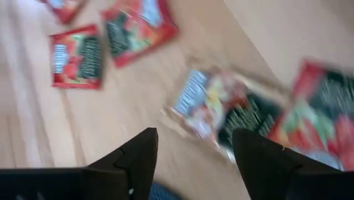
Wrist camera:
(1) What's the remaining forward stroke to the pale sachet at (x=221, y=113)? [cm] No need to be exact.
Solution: 2 centimetres.
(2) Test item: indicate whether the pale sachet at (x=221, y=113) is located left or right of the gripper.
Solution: I'm going with right.
